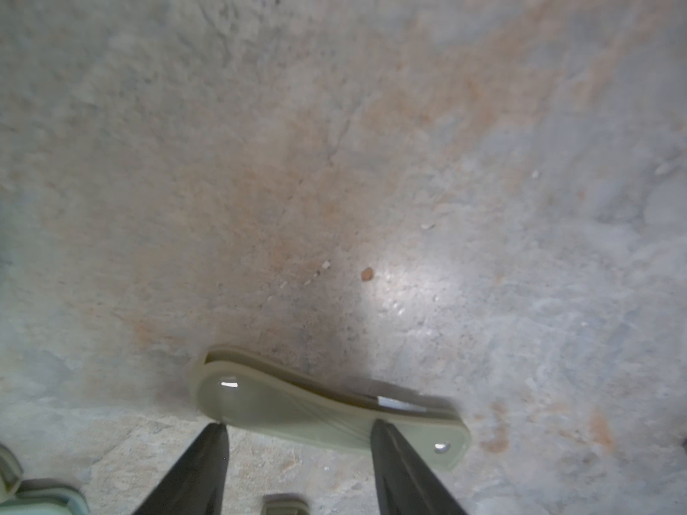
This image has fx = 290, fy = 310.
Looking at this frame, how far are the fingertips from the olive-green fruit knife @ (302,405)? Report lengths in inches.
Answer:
approximately 0.5 in
